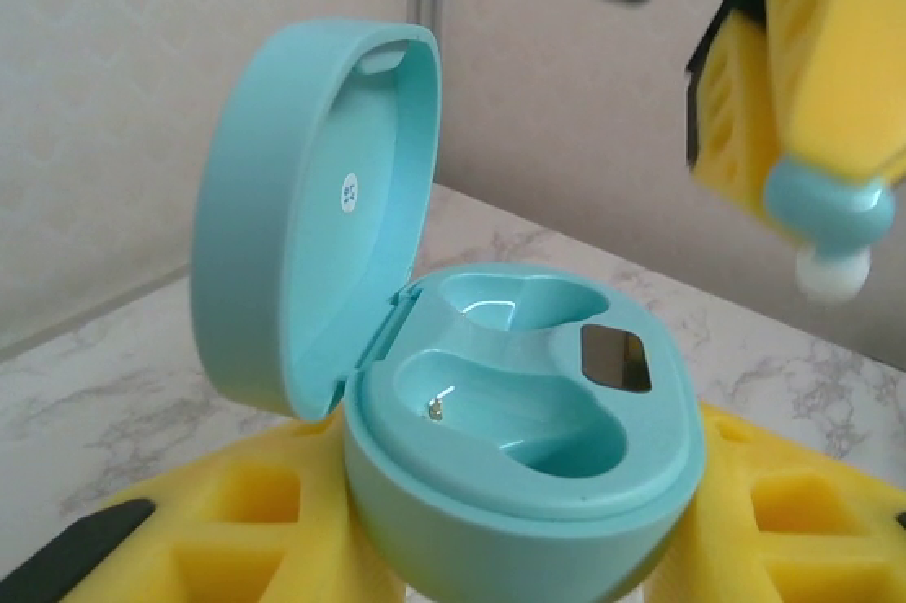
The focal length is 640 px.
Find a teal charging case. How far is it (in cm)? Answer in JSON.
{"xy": [533, 439], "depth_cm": 8.0}
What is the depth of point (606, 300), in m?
0.105
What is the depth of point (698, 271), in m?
0.803
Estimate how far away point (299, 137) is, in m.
0.066
